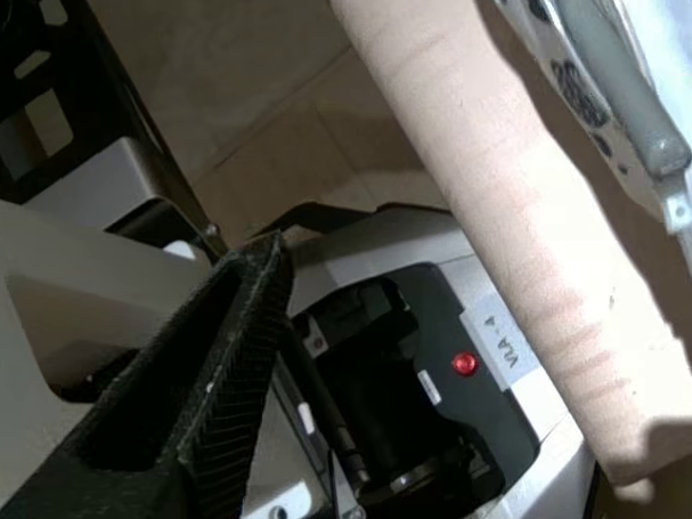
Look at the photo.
Tell me how far into the scene pixel <575, 2> sits, measured from the camera. Answer in cm.
17.0 cm.
What's the camera's distance to pixel <308, 161> in cm?
125.1 cm.
Is distance camera to pixel <98, 145> smaller than 20 cm? Reply YES or NO.
NO.
When you look at this photo, can you tell me which of the two, pixel <678, 278> or pixel <257, 171>, is positioned farther away from the camera that took it?
Pixel <257, 171>.
